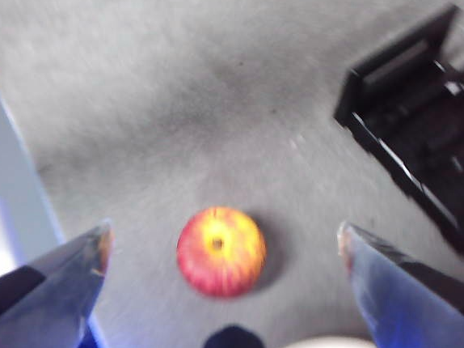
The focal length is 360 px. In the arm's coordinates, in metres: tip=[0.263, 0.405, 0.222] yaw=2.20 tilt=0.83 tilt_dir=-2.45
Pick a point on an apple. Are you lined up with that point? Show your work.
Apple: pixel (221, 251)
Spot straight below the gripper: (238, 287)
Error right in the image ≈ -0.012 m
Error up in the image ≈ 0.025 m
Image right, in the arm's axes = (cos(yaw), sin(yaw)) = (cos(2.20), sin(2.20)) = (-0.589, 0.808)
Image up, in the arm's axes = (-sin(yaw), cos(yaw)) = (-0.808, -0.589)
Move = error right × image right + error up × image up = -0.012 × (-0.589, 0.808) + 0.025 × (-0.808, -0.589) = (-0.013, -0.024) m
Goal = tip + move = (0.263, 0.405) + (-0.013, -0.024) = (0.250, 0.381) m
Length of the move = √((-0.013)² + (-0.024)²) = 0.027 m
Lined up (within 0.02 m)? 0.027 ≥ 0.02, so no
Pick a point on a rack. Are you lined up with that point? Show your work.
Rack: pixel (416, 123)
Spot straight below the gripper: (238, 287)
Error right in the image ≈ 0.165 m
Error up in the image ≈ 0.149 m
Image right, in the arm's axes = (cos(yaw), sin(yaw)) = (cos(2.20), sin(2.20)) = (-0.589, 0.808)
Image up, in the arm's axes = (-sin(yaw), cos(yaw)) = (-0.808, -0.589)
Move = error right × image right + error up × image up = 0.165 × (-0.589, 0.808) + 0.149 × (-0.808, -0.589) = (-0.218, 0.046) m
Goal = tip + move = (0.263, 0.405) + (-0.218, 0.046) = (0.045, 0.451) m
Length of the move = √((-0.218)² + 0.046²) = 0.223 m
Lined up (within 0.02 m)? 0.223 ≥ 0.02, so no
